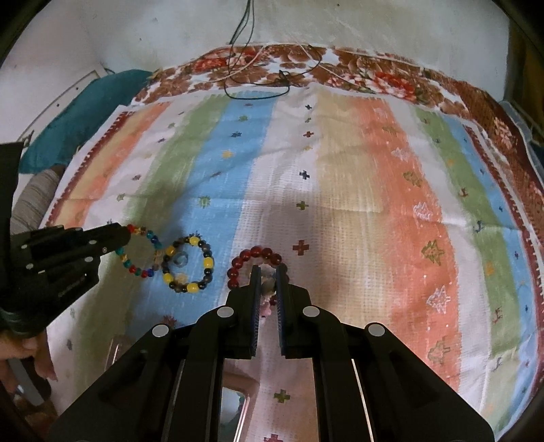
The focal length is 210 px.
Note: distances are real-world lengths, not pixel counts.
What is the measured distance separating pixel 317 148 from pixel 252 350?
332mm

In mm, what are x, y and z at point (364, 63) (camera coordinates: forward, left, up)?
(512, -322, 547)

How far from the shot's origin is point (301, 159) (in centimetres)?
32.2

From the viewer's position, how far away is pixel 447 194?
0.27m

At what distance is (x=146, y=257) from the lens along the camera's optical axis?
0.26 m

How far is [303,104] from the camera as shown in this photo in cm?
42.8

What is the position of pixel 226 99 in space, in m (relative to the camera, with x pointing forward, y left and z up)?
(0.487, 0.123, 0.331)

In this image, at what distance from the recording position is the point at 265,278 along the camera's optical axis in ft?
0.39

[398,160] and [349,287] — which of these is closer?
[349,287]

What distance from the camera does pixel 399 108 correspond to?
16.66 inches

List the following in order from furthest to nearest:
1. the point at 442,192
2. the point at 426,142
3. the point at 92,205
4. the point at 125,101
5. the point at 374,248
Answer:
the point at 125,101
the point at 426,142
the point at 92,205
the point at 442,192
the point at 374,248

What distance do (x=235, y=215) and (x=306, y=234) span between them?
0.322 feet

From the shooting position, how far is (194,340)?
6.1cm

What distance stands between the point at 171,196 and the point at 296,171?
0.671 feet

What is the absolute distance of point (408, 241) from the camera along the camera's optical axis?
0.767 feet

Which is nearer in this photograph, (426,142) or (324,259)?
(324,259)

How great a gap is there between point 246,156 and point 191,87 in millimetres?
471
